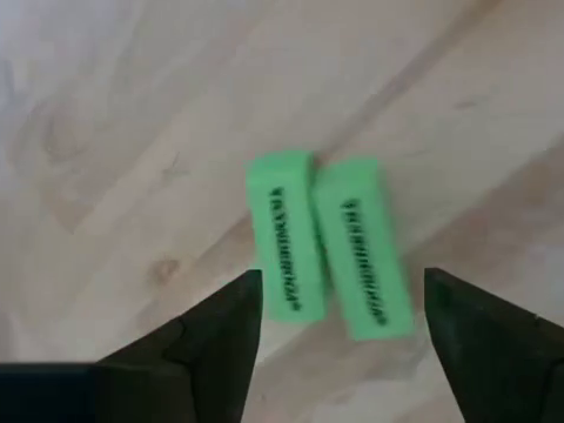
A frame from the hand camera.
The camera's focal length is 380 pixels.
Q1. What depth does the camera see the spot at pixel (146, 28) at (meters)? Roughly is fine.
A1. Approximately 0.15 m.

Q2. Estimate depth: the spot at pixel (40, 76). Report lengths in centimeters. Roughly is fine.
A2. 17 cm or so.

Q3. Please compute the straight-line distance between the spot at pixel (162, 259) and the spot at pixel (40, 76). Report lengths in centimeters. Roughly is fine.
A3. Best guess: 10 cm.

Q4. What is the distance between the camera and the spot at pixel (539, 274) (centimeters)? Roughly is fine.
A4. Close to 12 cm.

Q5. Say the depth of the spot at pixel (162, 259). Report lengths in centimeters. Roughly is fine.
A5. I'd say 17 cm.

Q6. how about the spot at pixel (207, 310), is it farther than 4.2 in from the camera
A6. no

